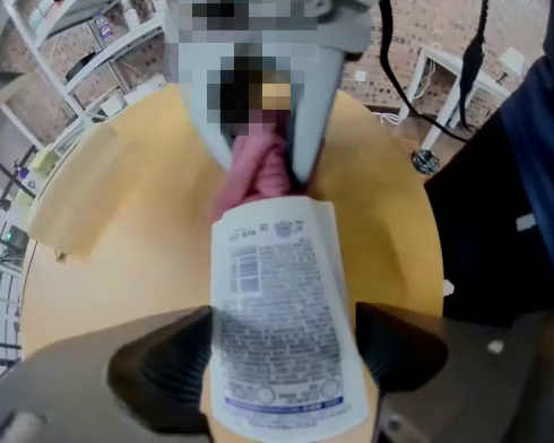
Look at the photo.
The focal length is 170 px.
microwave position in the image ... Not in view
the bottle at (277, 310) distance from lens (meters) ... 0.062
